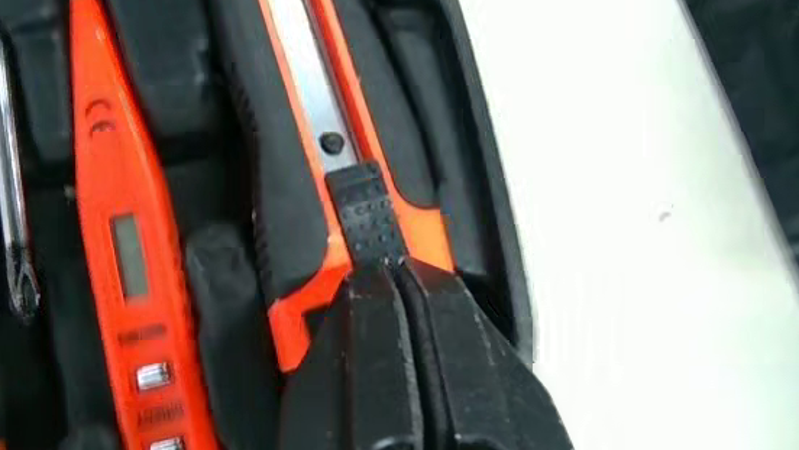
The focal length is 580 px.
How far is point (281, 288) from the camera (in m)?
0.10
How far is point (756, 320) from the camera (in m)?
0.14
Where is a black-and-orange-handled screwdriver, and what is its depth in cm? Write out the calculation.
Location: (123, 200)
Edge pixels: (80, 218), (170, 200)
Span in pixels = sqrt((170 - 80)^2 + (218 - 200)^2) = 92 px
Real span ≈ 1.7 cm
Distance from the camera = focal length * real span / span in pixels = 580 * 1.7 / 92 = 10.7 cm
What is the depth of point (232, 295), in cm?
10.8
